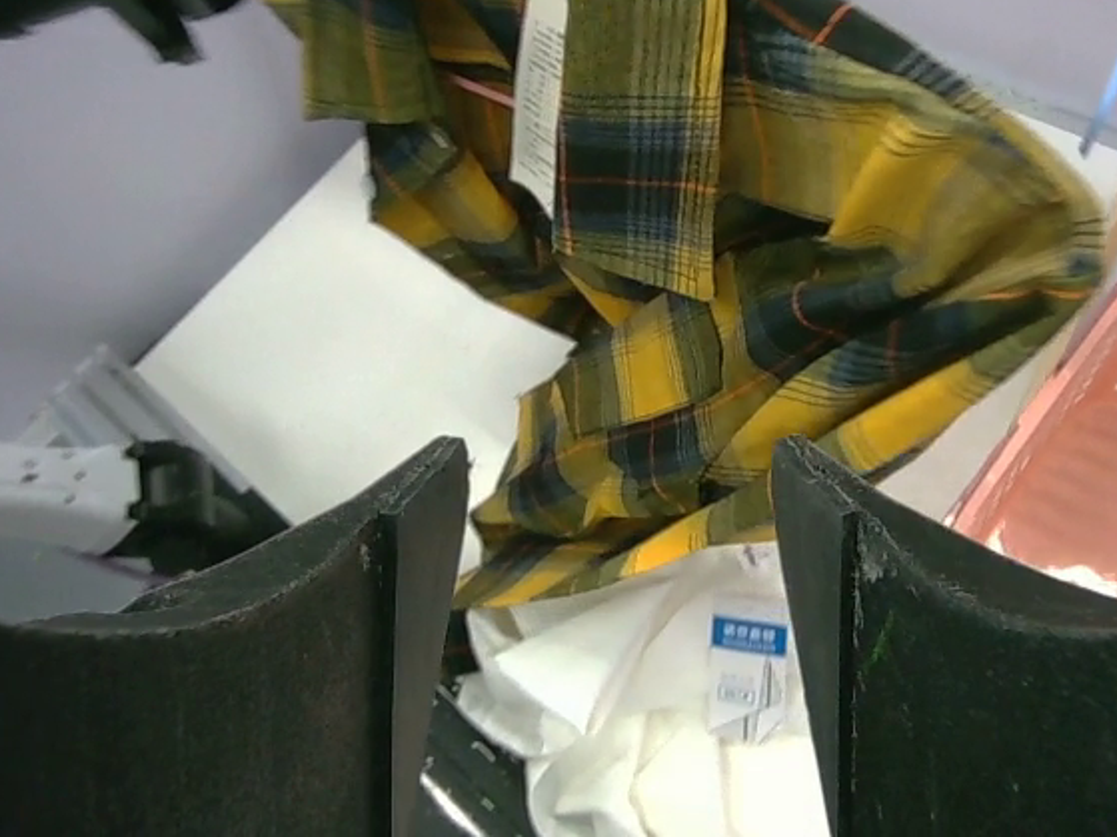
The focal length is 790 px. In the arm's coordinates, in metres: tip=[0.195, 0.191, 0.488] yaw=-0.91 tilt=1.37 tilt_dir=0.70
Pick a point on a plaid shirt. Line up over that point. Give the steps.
Plaid shirt: at (804, 238)
Where the gripper would land: (745, 670)
Gap right in the image ≈ 0.047 m
Gap up in the image ≈ 0.106 m
Image right, in the arm's axes = (cos(yaw), sin(yaw)) = (cos(-0.91), sin(-0.91)) = (0.614, -0.790)
Image up, in the arm's axes = (-sin(yaw), cos(yaw)) = (0.790, 0.614)
Move = gap right × image right + gap up × image up = 0.047 × (0.614, -0.790) + 0.106 × (0.790, 0.614) = (0.113, 0.028) m
New position = tip + move = (0.195, 0.191) + (0.113, 0.028) = (0.308, 0.219) m
Distance to move = √(0.113² + 0.028²) = 0.116 m
Lined up before the move (within 0.02 m)? 0.116 ≥ 0.02, so no
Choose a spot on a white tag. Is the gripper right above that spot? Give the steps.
White tag: at (746, 626)
Where the gripper would land: (745, 670)
Gap right in the image ≈ 0.003 m
Gap up in the image ≈ 0.025 m
Image right, in the arm's axes = (cos(yaw), sin(yaw)) = (cos(-0.91), sin(-0.91)) = (0.614, -0.790)
Image up, in the arm's axes = (-sin(yaw), cos(yaw)) = (0.790, 0.614)
Move = gap right × image right + gap up × image up = 0.003 × (0.614, -0.790) + 0.025 × (0.790, 0.614) = (0.022, 0.013) m
New position = tip + move = (0.195, 0.191) + (0.022, 0.013) = (0.217, 0.204) m
Distance to move = √(0.022² + 0.013²) = 0.026 m
Lined up (within 0.02 m)? 0.026 ≥ 0.02, so no
